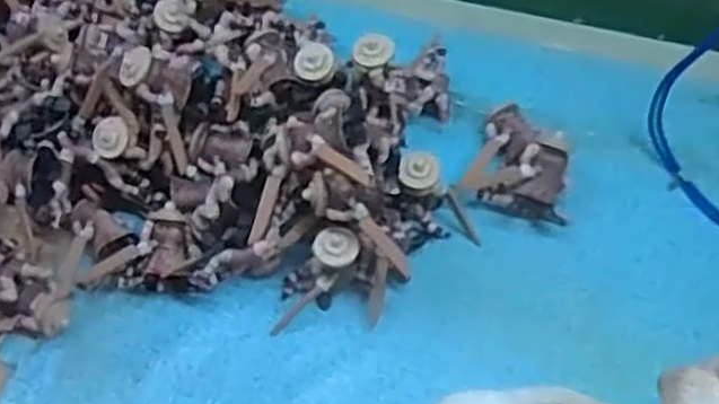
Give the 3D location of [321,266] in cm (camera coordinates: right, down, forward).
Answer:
(-2.7, 4.2, 48.6)

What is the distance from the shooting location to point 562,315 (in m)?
0.52

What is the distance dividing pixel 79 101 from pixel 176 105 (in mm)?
70

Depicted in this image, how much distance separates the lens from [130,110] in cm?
50.5

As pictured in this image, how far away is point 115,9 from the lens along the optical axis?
596mm

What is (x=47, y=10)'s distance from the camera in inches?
22.68

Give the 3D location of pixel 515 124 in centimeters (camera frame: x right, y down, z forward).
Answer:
(10.6, -5.3, 56.9)

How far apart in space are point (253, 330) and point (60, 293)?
12.9cm

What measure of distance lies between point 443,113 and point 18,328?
0.34 metres

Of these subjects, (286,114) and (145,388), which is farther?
(286,114)

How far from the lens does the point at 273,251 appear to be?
0.48 metres

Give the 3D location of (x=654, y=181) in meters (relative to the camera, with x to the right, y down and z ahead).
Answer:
(0.203, -0.013, 0.578)

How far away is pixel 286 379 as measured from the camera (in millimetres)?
483

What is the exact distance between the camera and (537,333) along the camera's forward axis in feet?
1.69

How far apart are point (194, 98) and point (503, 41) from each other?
0.844 feet

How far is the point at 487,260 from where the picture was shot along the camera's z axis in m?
0.54

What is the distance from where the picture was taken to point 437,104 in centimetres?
57.7

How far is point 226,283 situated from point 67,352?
11.5cm

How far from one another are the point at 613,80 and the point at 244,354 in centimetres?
35.2
